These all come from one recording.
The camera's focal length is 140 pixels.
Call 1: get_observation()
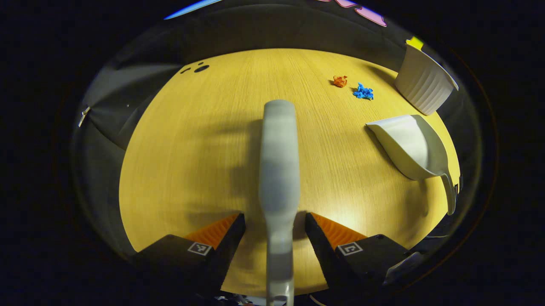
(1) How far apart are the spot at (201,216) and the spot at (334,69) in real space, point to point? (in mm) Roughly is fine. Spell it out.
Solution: four hundred fifty-five millimetres
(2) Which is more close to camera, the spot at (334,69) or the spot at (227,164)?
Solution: the spot at (227,164)
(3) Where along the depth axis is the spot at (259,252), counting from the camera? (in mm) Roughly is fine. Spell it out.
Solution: one hundred twenty-four millimetres
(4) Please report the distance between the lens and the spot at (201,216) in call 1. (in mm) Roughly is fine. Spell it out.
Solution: one hundred forty-three millimetres
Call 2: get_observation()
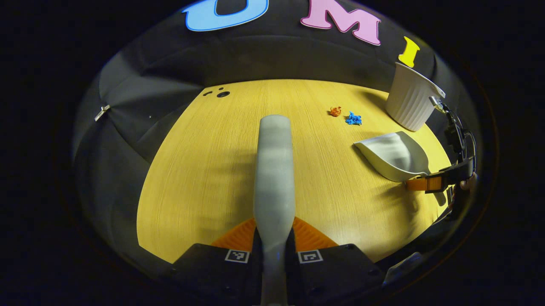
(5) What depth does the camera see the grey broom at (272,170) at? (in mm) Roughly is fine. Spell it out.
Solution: one hundred nineteen millimetres
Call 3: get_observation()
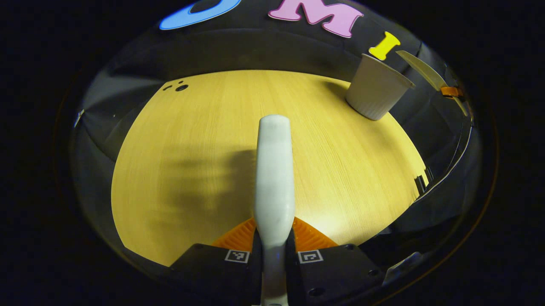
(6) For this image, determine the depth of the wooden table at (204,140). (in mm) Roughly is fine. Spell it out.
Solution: two hundred fifty-two millimetres
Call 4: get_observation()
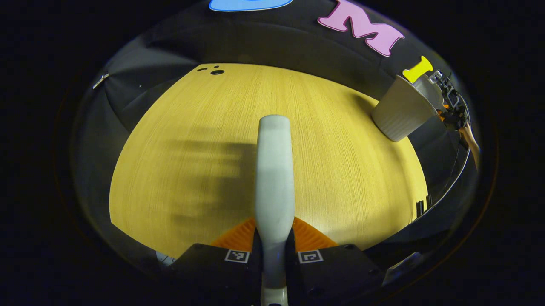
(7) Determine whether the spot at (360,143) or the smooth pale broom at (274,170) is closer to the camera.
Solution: the smooth pale broom at (274,170)
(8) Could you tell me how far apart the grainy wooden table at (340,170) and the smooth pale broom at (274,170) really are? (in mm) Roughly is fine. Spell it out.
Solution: one hundred seventy-five millimetres
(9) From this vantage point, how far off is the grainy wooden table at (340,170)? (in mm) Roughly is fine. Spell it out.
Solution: two hundred thirty-four millimetres
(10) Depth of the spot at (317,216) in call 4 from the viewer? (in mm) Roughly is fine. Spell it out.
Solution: one hundred eighty-three millimetres
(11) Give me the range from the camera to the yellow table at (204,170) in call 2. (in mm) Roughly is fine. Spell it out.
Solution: two hundred fifty-four millimetres
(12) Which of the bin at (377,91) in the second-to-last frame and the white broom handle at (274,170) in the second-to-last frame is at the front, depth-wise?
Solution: the white broom handle
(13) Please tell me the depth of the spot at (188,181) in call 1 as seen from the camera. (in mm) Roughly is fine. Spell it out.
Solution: one hundred sixty-three millimetres
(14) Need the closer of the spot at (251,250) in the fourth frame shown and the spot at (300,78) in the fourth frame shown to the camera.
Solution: the spot at (251,250) in the fourth frame shown
